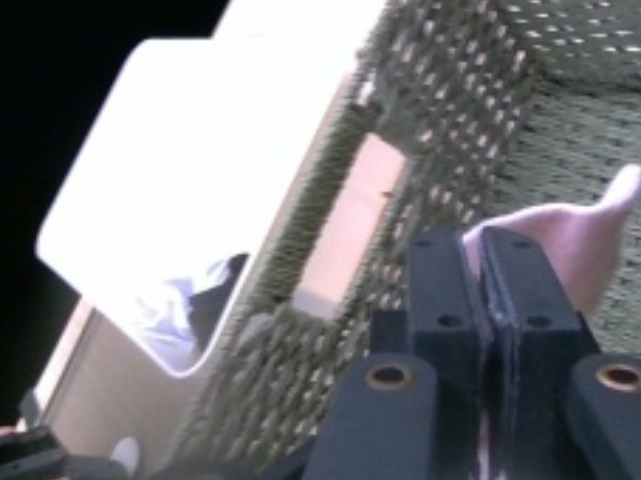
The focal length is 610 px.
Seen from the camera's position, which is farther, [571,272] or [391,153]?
[391,153]

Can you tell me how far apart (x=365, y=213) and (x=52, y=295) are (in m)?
1.213

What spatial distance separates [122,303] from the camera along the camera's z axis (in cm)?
40.8

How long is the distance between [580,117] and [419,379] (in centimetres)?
26.1

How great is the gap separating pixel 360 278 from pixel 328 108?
0.102 meters

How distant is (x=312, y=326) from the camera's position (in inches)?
10.19

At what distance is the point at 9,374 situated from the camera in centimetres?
135.0

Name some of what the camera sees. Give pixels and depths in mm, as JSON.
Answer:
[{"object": "sock", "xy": [574, 247], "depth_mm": 144}]

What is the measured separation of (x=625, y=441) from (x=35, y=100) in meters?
1.357

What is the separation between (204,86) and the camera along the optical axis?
0.504 metres

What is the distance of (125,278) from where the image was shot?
0.466 m

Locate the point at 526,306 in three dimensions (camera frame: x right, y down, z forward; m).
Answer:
(0.028, 0.009, 0.081)

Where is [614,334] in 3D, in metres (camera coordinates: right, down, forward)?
(0.123, 0.040, 0.241)

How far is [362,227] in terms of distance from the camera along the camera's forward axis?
0.971ft

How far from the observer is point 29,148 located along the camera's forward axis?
1.274 m

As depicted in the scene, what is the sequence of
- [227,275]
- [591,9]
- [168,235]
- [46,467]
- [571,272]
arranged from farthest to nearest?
1. [168,235]
2. [46,467]
3. [227,275]
4. [591,9]
5. [571,272]

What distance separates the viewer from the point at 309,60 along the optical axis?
0.373 m
